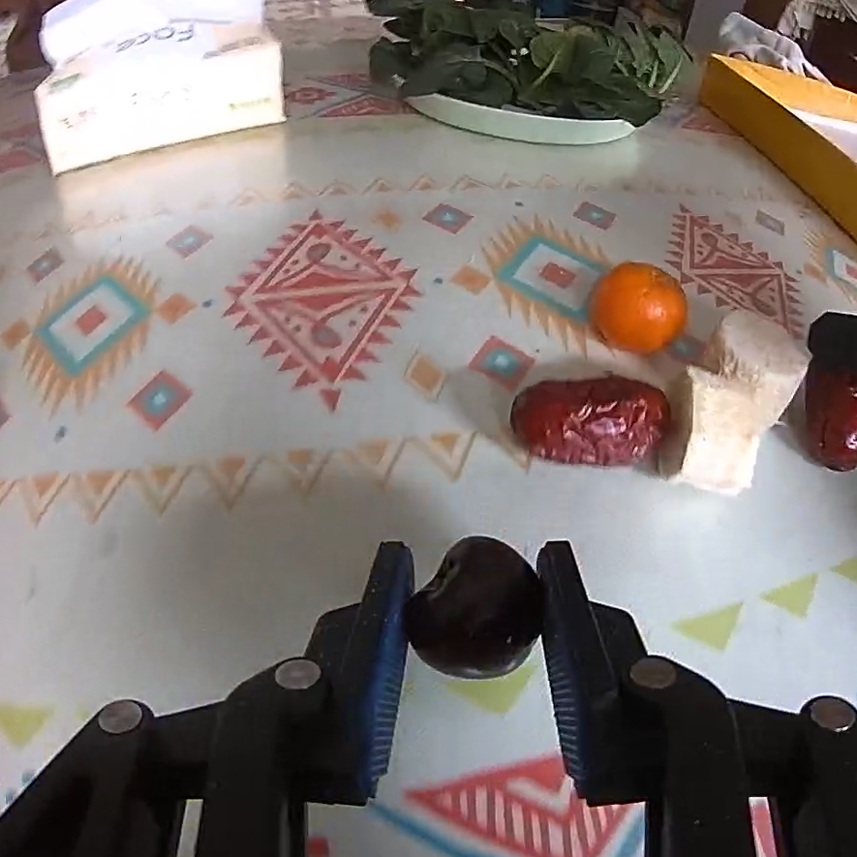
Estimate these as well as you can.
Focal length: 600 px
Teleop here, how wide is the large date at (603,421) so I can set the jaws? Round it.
2 centimetres
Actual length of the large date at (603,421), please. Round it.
4 centimetres
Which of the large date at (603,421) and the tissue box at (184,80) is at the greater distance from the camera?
The tissue box
